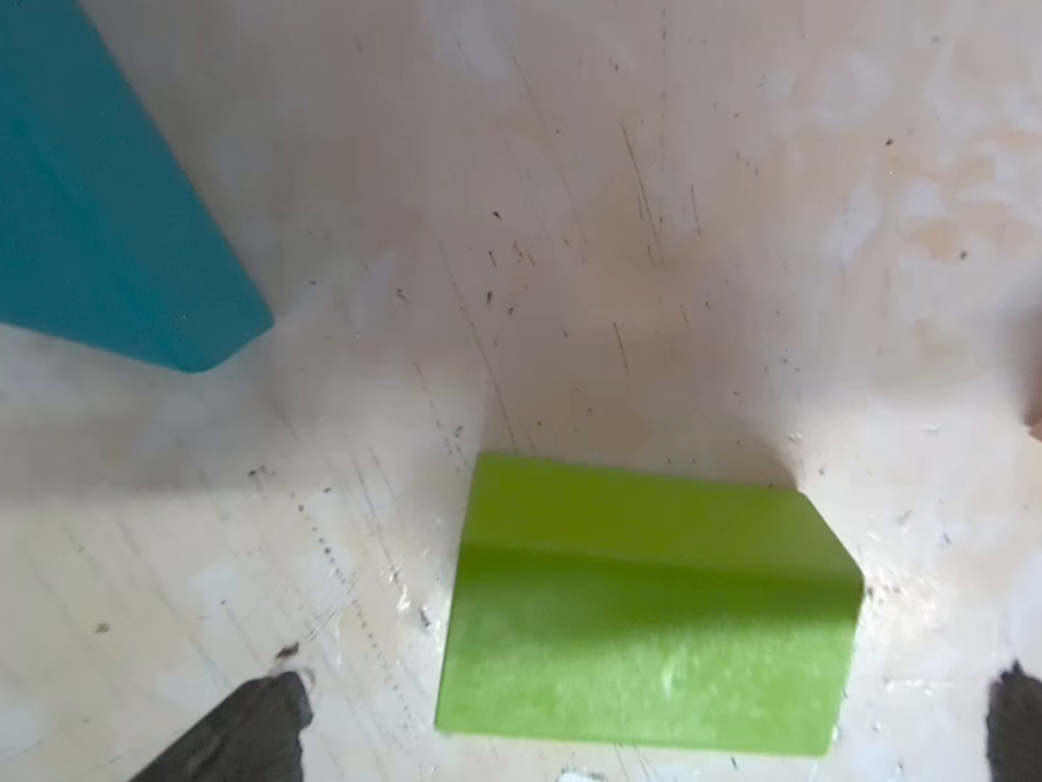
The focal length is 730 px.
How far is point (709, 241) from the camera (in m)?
0.126
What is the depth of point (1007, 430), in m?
0.141
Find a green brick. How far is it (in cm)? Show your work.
Position in the image: (655, 612)
Edges: (454, 591), (852, 640)
Size in the image = sqrt((852 - 454)^2 + (640 - 591)^2) = 401 px
Real size: about 6.1 cm
Distance from the camera = focal length * real size / size in the image = 730 * 6.1 / 401 = 11.1 cm
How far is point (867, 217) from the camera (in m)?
0.129
